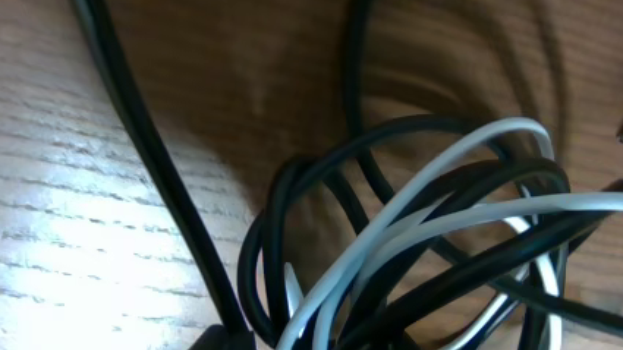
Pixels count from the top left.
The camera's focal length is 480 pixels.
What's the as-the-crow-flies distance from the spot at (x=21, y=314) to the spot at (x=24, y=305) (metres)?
0.003 m
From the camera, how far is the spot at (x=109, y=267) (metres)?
0.129 m
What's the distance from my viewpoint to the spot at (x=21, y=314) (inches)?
5.0 in
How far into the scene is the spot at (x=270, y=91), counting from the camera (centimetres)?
12.3 cm
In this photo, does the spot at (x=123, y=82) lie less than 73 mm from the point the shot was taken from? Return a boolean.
false
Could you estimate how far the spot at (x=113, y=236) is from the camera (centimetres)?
12.6 cm
